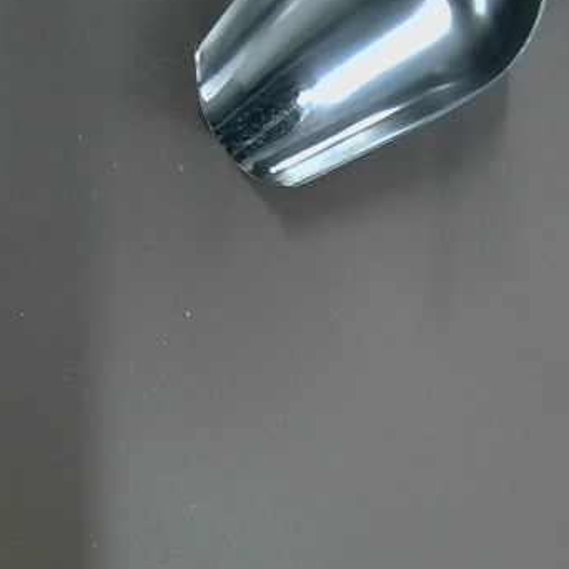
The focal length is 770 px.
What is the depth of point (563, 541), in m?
0.366
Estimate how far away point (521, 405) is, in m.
0.358
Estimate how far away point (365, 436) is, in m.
0.353
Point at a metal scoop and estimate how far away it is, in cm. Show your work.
Position in the image: (333, 57)
Edges: (197, 74), (499, 74)
Span in the image = 499 - 197 = 302 px
Physical span: about 12.4 cm
Distance from the camera = focal length * physical span / span in the image = 770 * 12.4 / 302 = 31.6 cm
